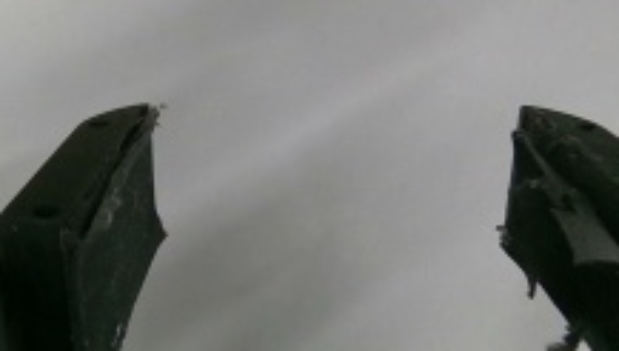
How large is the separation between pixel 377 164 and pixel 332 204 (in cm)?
1.8

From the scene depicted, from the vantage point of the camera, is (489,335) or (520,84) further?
(520,84)

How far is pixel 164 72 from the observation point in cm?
17.1

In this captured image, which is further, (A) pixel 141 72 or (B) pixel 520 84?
(B) pixel 520 84

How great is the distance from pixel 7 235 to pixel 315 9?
135 mm

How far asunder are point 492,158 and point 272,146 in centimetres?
6.5

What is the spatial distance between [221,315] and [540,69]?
0.123m

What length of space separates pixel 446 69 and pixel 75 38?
4.32 inches

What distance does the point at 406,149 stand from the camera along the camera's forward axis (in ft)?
0.592

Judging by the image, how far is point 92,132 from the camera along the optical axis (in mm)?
90

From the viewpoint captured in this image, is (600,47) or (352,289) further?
(600,47)

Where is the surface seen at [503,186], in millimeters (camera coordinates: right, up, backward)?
(56, -3, -183)

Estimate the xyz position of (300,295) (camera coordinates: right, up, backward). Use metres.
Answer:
(-0.002, -0.031, -0.164)

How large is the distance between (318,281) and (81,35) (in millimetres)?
94

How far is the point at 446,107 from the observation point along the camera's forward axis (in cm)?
18.6

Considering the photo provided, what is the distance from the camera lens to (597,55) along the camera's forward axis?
0.662ft

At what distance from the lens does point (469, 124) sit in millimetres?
186

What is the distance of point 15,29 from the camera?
166 millimetres

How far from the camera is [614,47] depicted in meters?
0.204

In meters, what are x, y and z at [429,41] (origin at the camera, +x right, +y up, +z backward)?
(0.037, 0.042, -0.191)

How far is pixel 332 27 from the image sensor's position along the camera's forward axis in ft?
0.608
